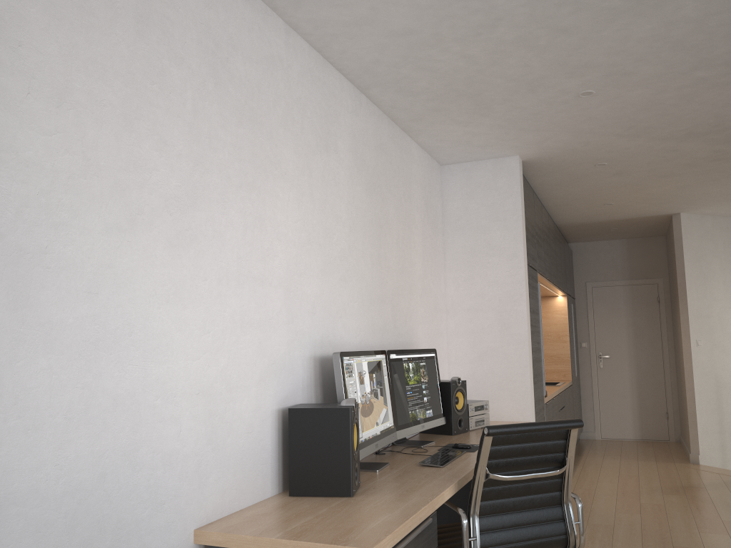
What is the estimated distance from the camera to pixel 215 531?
194 centimetres

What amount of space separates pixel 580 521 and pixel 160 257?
1.99m

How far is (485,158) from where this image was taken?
477 cm

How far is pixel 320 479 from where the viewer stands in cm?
236

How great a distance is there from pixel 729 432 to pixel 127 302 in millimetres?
7073

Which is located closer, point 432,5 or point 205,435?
point 205,435

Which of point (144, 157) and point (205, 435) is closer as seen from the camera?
point (144, 157)

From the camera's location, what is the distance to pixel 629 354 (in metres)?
8.50

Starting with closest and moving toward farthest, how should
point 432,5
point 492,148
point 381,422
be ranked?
point 432,5 → point 381,422 → point 492,148

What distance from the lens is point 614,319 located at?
28.3ft

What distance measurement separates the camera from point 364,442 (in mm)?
2762

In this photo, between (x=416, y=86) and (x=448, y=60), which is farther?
(x=416, y=86)

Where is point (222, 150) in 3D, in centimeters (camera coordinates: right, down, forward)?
(-51, -44, 223)

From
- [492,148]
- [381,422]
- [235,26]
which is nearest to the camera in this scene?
[235,26]

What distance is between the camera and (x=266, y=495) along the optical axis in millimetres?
2354

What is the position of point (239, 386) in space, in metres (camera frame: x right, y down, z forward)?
(-0.45, 0.40, 2.24)

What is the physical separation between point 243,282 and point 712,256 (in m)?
6.46

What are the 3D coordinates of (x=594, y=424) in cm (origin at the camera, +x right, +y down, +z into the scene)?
(310, 204, 858)

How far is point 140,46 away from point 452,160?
10.6 feet

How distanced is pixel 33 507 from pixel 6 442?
18 cm

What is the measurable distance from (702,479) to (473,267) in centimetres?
331

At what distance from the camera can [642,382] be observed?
8.40m

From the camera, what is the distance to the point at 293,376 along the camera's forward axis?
2.60 meters
